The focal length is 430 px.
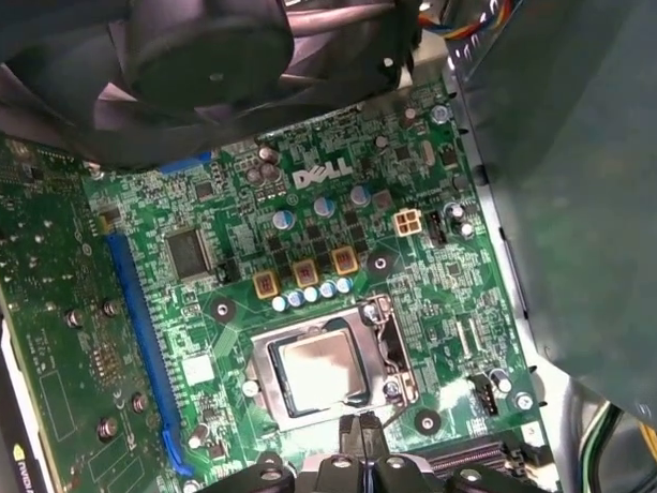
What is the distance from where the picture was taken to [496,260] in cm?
18.7

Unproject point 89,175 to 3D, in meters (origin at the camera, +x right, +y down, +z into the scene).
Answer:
(-0.107, -0.032, 0.190)

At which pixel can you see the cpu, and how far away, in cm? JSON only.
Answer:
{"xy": [318, 369], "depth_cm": 18.7}

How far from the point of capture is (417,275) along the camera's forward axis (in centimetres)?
18.9

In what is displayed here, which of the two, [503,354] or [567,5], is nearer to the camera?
[567,5]

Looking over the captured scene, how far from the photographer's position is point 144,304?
0.20 metres

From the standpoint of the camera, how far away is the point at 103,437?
0.484 ft

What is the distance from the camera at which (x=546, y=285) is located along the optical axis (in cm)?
16.5

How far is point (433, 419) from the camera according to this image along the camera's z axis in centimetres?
19.0

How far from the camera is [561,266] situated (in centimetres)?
14.7

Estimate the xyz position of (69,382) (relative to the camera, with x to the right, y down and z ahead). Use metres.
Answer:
(-0.087, 0.045, 0.141)

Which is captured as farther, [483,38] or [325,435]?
[325,435]

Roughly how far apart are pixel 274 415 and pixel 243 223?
88 millimetres

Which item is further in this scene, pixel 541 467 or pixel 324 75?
pixel 541 467

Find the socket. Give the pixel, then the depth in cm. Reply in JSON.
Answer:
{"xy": [387, 348], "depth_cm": 18.6}

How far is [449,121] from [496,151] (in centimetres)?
2.7

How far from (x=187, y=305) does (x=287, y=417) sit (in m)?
0.07

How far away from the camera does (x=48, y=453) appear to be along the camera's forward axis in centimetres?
12.6

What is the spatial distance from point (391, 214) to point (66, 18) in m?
0.14
